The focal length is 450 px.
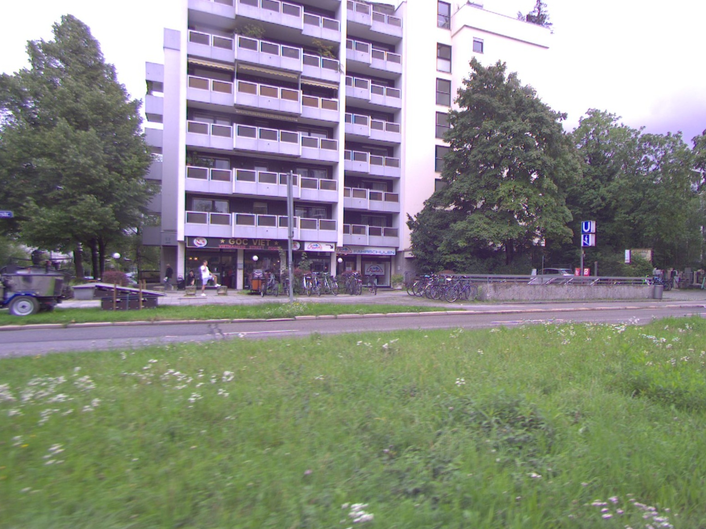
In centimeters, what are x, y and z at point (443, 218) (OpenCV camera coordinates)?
(631, -303, 3047)

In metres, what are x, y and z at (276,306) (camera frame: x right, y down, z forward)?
(-2.45, 1.33, 14.71)

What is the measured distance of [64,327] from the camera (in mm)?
11860

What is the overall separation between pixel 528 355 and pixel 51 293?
44.8ft

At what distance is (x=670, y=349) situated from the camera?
6654 mm

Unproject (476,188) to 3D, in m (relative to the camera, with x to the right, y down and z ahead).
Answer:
(8.03, -4.75, 28.58)

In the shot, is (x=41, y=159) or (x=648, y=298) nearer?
(x=648, y=298)

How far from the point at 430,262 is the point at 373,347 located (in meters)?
25.3

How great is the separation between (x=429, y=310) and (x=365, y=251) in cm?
2068

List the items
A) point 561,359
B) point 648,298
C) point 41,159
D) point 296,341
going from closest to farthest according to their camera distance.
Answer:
point 561,359 → point 296,341 → point 648,298 → point 41,159

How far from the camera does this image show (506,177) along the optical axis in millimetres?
32200

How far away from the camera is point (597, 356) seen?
6024 mm

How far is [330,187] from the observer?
3256 cm

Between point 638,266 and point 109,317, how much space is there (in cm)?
3625

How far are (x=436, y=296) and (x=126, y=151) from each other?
22.5 meters

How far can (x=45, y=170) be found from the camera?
1027 inches

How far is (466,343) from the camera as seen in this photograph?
22.9 ft

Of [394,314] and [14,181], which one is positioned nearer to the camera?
[394,314]

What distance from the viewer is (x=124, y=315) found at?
1296cm

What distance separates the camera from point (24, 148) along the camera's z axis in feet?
87.7

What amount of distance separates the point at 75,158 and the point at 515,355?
89.9 feet

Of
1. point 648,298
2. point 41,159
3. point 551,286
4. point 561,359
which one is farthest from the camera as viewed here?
point 41,159

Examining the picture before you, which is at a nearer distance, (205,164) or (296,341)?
(296,341)
